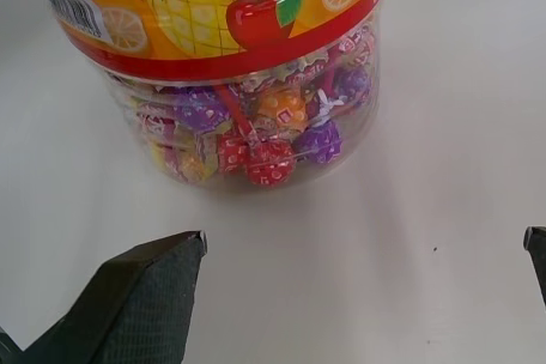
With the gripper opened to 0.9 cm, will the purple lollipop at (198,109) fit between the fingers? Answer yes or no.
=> No
